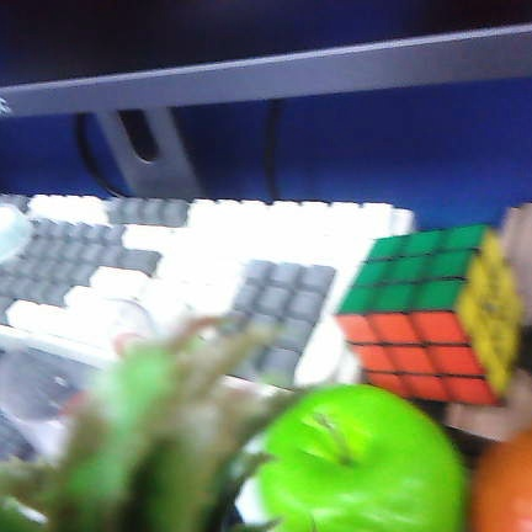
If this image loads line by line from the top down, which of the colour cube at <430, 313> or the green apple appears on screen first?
The colour cube.
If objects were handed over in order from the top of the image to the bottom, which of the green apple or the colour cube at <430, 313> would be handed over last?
The green apple.
